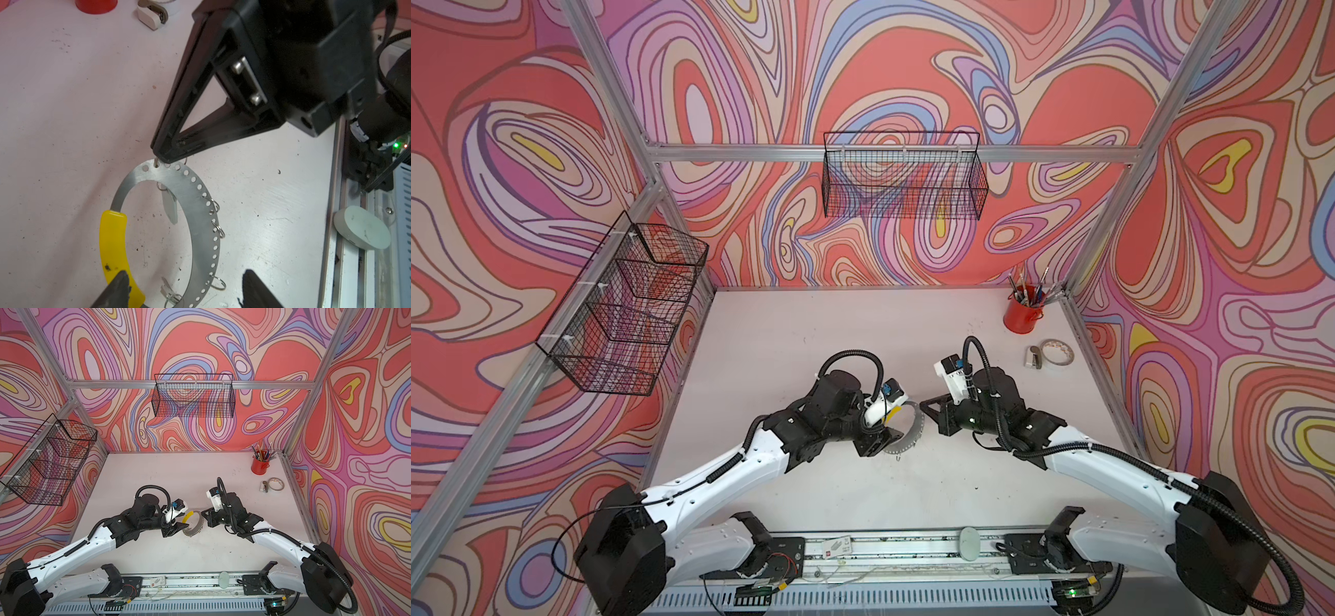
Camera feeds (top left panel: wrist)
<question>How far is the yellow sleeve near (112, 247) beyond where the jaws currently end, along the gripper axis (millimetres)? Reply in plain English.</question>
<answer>I'd say 40 millimeters.</answer>
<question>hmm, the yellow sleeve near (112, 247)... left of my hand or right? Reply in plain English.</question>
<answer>Pretty sure it's left.</answer>
